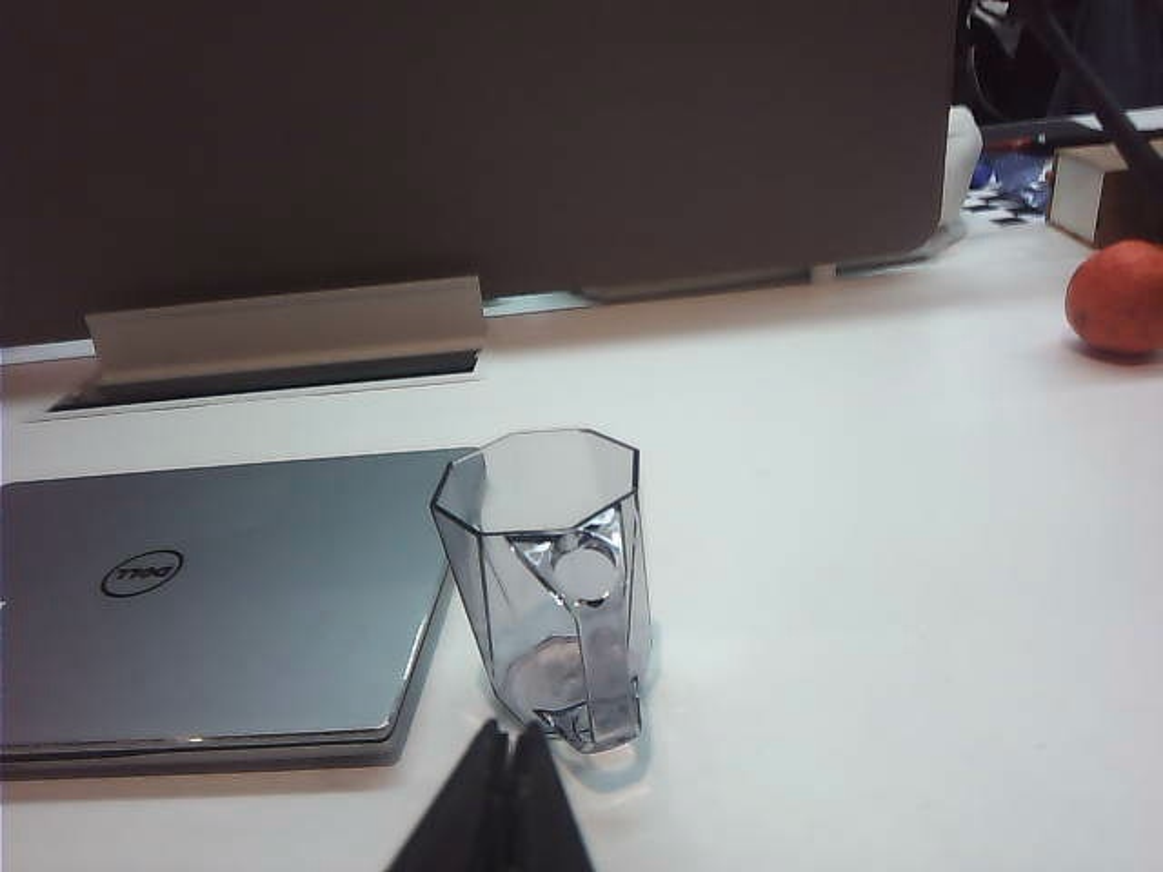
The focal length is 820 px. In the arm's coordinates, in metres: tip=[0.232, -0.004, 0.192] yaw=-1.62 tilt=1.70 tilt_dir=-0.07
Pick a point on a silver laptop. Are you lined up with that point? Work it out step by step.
Silver laptop: pixel (224, 616)
Where the gripper would land if it went straight down: below the image
Offset right in the image ~ -0.184 m
Offset up in the image ~ 0.248 m
Image right, in the arm's axes = (cos(yaw), sin(yaw)) = (cos(-1.62), sin(-1.62)) = (-0.049, -0.999)
Image up, in the arm's axes = (-sin(yaw), cos(yaw)) = (0.999, -0.049)
Move = offset right * image right + offset up * image up = -0.184 * (-0.049, -0.999) + 0.248 * (0.999, -0.049) = (0.257, 0.172) m
New position = tip + move = (0.232, -0.004) + (0.257, 0.172) = (0.489, 0.168) m
Distance to move = sqrt(0.257**2 + 0.172**2) = 0.309 m
Lined up (within 0.02 m)? 0.309 >= 0.02, so no
